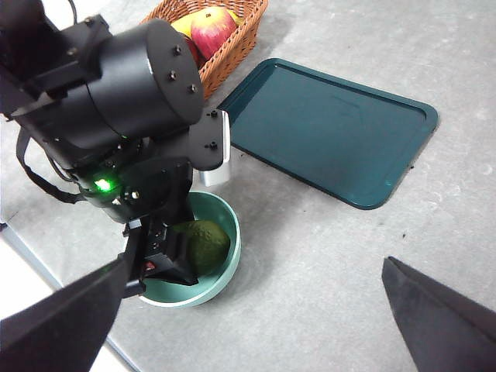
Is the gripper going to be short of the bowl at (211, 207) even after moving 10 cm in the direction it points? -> Yep.
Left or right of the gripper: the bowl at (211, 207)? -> left
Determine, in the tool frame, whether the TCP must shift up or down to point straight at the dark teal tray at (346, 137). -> down
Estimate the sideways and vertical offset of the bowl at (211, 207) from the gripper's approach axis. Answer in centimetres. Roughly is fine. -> 5 left; 8 down
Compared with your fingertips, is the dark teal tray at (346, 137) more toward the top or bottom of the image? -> Top.
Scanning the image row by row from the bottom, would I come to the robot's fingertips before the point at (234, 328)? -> Nope.
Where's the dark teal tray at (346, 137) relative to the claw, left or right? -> right
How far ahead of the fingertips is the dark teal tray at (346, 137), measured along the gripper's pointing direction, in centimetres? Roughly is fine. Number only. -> 32
